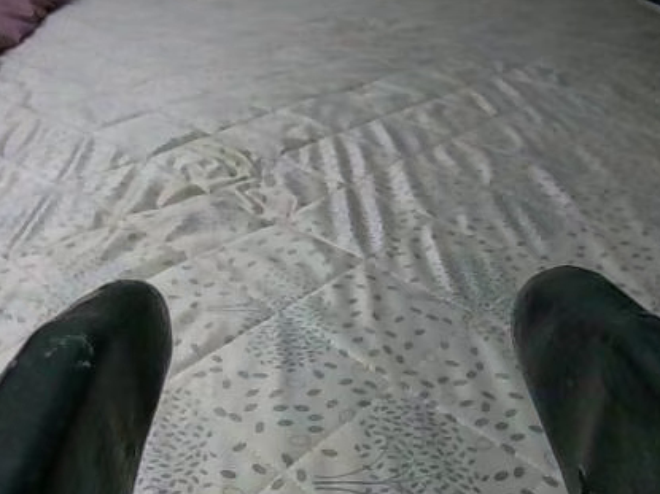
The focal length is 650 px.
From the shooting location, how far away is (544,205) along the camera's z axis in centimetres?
61.6

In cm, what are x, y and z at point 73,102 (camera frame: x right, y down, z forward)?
(-30.9, -17.4, 77.4)

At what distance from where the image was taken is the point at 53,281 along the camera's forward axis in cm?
47.3

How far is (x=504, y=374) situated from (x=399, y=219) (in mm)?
200

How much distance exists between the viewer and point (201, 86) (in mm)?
841

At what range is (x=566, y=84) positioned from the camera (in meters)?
0.924

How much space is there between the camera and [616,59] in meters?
1.041

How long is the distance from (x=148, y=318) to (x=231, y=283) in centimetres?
39.2

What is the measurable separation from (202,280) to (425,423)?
20.1 centimetres

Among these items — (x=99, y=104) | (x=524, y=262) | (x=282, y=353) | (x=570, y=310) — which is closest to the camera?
(x=570, y=310)

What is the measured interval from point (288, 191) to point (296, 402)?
274mm

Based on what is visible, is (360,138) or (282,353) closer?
(282,353)

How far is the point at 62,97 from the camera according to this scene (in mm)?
787

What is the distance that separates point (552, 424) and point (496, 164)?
24.53 inches

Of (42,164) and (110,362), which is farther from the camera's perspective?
(42,164)

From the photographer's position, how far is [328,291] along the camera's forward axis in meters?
0.477

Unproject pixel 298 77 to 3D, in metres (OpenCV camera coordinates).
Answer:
(-0.044, -0.230, 0.889)

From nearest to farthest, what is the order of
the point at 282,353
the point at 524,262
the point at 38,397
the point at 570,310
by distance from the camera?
the point at 38,397 → the point at 570,310 → the point at 282,353 → the point at 524,262

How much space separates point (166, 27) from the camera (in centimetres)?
106.3

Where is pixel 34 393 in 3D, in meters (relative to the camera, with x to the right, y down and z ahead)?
(-0.030, 0.015, 0.064)

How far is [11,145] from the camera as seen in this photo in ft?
2.195

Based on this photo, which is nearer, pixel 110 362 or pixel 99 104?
pixel 110 362

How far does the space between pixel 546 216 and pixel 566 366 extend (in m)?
0.538
